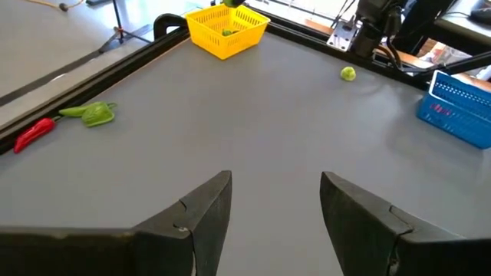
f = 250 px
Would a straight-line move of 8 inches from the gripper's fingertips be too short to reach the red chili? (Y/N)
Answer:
Y
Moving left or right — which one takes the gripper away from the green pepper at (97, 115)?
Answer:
right
